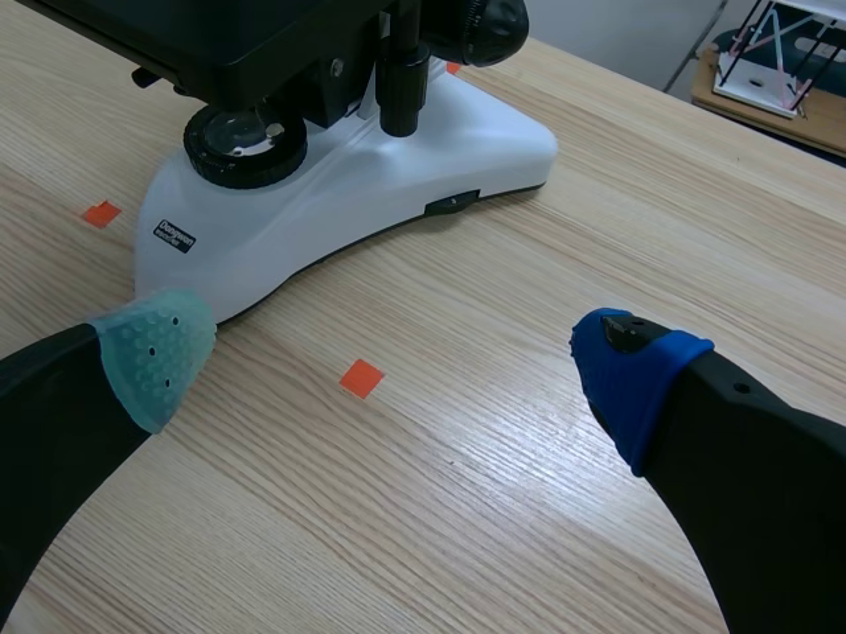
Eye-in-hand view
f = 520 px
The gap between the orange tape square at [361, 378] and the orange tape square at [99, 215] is 19.8 centimetres.
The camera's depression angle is 59°.
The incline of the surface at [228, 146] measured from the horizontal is 5°.
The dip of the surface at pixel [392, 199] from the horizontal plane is 82°.
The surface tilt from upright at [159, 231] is 73°.
